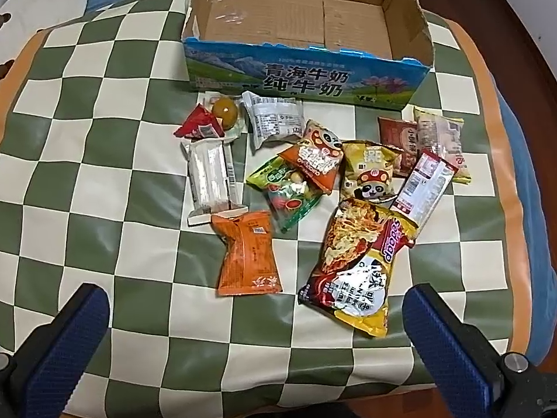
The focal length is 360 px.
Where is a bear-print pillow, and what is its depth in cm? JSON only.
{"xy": [36, 1], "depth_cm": 99.6}
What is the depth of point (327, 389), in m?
0.387
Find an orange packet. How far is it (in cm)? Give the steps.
Location: (248, 252)
Opposite edges: (243, 209), (249, 295)
Span in the image = sqrt((249 - 243)**2 + (295 - 209)**2) = 86 px
Actual span ~ 10.9 cm
Distance from the camera = focal length * actual span / span in the image = 360 * 10.9 / 86 = 45.6 cm
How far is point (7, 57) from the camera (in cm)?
86.1
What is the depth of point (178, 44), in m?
0.524
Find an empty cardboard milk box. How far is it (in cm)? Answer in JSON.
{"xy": [299, 19], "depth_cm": 56.4}
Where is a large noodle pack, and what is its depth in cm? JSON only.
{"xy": [355, 264], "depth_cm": 41.0}
